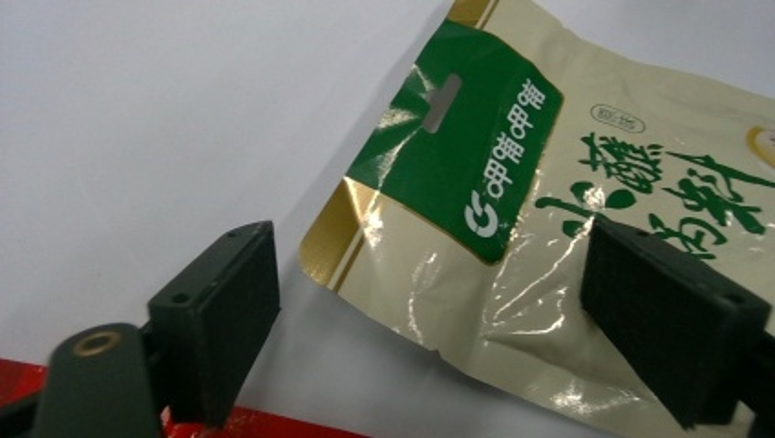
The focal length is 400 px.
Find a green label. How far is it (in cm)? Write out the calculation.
Position in the image: (454, 168)
Opposite edges: (399, 93), (532, 175)
Apparent span = sqrt((532 - 399)**2 + (175 - 93)**2) = 156 px
Physical span ~ 4.7 cm
Distance from the camera = focal length * physical span / apparent span = 400 * 4.7 / 156 = 12.1 cm
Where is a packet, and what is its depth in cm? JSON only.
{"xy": [540, 134], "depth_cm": 12.7}
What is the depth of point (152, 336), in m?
0.062
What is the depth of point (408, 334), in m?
0.090
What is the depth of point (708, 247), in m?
0.104
